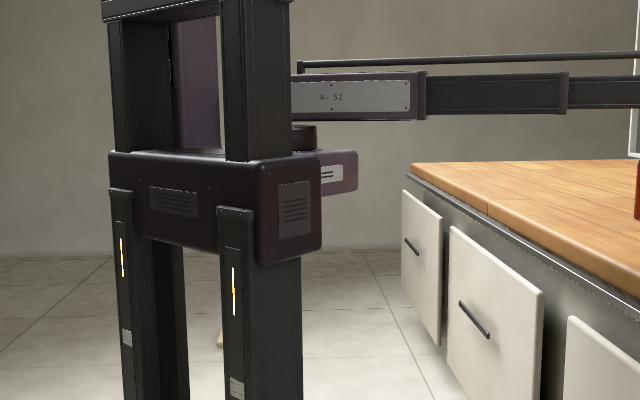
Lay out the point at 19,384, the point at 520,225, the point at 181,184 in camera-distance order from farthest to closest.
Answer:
the point at 19,384 → the point at 520,225 → the point at 181,184

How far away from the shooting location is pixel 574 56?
111.7 cm

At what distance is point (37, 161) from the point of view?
421.8cm

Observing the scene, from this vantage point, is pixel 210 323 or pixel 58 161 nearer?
pixel 210 323

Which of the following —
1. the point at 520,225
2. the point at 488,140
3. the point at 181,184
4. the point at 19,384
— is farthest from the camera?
the point at 488,140

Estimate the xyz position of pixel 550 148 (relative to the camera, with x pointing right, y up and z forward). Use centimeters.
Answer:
(168.6, 37.7, 438.7)

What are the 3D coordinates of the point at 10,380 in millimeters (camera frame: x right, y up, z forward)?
(-1223, -713, 2371)

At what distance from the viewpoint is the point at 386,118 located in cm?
117.9

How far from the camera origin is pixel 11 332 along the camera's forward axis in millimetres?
2877

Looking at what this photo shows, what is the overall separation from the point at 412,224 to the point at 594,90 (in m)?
1.67

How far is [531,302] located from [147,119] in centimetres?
94.1

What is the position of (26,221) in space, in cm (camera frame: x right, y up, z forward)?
(-209.4, -15.3, 428.0)

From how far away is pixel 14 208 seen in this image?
4.26 m

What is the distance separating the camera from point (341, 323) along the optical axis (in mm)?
2942

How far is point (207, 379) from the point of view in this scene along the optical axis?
2.36 m

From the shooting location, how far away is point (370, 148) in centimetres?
432.1

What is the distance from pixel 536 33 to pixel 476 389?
125.30 inches

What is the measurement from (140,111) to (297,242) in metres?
0.44

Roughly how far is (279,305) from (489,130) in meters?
3.64

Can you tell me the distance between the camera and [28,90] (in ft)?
13.58

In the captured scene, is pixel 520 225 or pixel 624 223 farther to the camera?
pixel 520 225

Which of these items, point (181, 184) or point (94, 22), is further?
point (94, 22)

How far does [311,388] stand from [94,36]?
9.843ft
